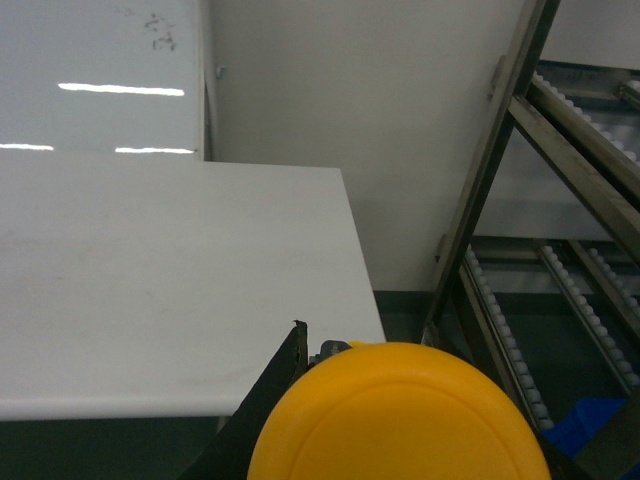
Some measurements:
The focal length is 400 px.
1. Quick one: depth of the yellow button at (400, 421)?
~6.0 centimeters
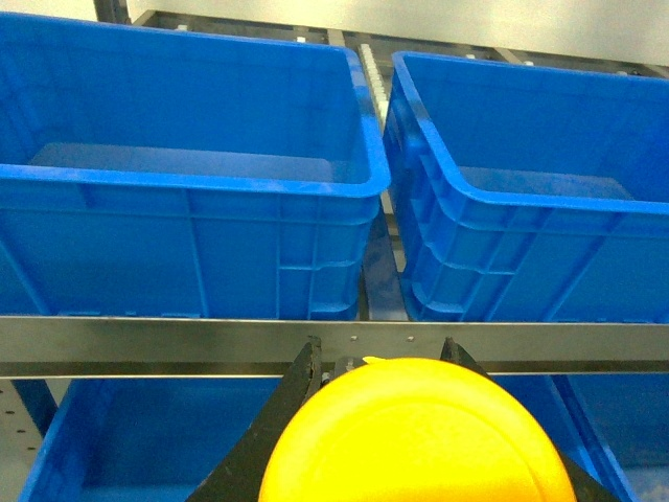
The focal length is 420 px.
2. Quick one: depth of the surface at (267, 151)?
~58.9 centimeters
